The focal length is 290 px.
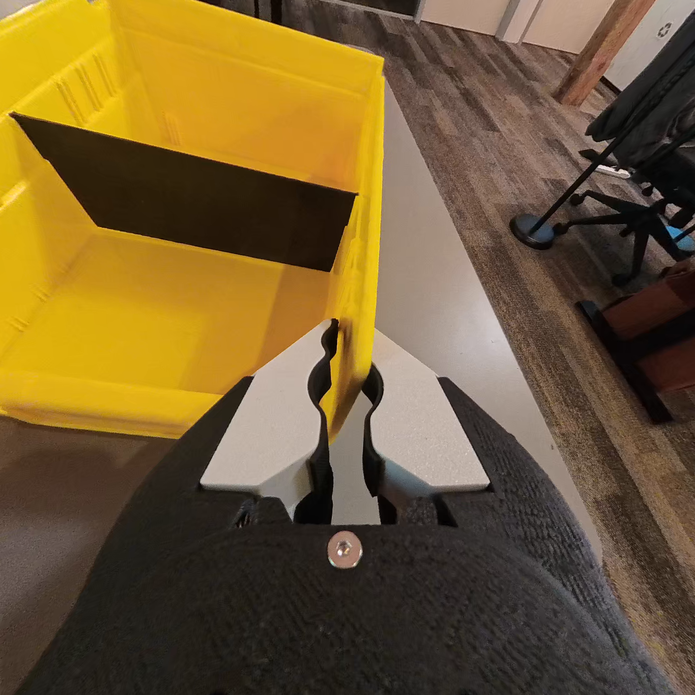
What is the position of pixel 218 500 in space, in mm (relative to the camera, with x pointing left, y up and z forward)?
(27, -32, 62)

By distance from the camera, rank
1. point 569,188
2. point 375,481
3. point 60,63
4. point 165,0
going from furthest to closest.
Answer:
point 569,188 > point 165,0 > point 60,63 > point 375,481

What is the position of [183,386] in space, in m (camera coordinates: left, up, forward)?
(0.104, -0.025, 0.185)

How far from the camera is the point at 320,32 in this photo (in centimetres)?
233.6

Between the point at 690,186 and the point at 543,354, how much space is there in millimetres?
905

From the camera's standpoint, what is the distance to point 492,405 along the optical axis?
22.1 centimetres

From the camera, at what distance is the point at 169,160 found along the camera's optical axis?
174 mm

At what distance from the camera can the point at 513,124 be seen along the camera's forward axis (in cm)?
215.9

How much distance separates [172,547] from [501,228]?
71.12 inches

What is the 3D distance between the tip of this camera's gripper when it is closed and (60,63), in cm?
24.5

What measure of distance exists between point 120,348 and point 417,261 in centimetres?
24.7

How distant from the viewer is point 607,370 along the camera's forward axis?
1187 mm

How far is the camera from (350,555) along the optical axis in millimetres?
52

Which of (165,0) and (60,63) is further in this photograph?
(165,0)

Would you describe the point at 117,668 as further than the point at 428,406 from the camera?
No

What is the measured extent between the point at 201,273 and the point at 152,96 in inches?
6.87

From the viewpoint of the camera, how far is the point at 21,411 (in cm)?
13.0

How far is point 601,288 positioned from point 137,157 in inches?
73.59

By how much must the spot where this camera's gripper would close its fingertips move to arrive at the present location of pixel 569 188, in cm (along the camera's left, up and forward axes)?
(-102.6, 71.9, 119.2)

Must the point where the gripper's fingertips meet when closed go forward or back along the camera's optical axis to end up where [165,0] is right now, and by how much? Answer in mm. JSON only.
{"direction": "forward", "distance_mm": 57}

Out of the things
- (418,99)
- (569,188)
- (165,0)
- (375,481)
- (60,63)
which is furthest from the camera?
(418,99)

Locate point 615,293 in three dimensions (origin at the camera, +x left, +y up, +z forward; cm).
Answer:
(-131.6, 26.4, 143.1)

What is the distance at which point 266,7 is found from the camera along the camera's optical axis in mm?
2379

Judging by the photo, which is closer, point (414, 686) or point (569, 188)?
point (414, 686)

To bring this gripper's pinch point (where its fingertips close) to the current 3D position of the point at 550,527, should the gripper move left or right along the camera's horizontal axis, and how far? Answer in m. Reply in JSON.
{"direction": "right", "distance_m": 0.040}

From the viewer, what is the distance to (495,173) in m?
1.779

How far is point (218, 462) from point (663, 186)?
6.632 ft
